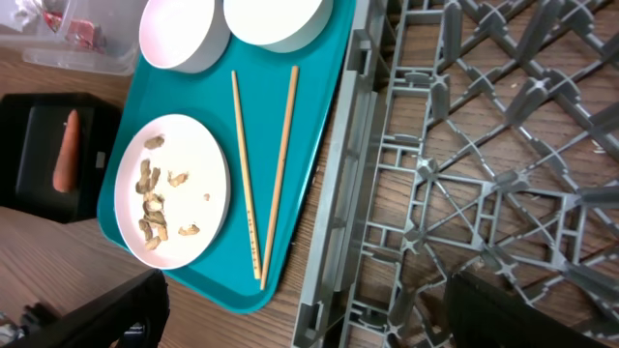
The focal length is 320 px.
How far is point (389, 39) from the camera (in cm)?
27.7
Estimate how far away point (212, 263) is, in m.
0.364
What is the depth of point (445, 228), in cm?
26.4
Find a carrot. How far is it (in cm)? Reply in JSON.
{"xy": [65, 170], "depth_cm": 46.6}
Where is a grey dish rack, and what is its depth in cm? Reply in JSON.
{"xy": [340, 303], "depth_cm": 28.1}
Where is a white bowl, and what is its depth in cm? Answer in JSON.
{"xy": [184, 27], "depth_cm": 37.8}
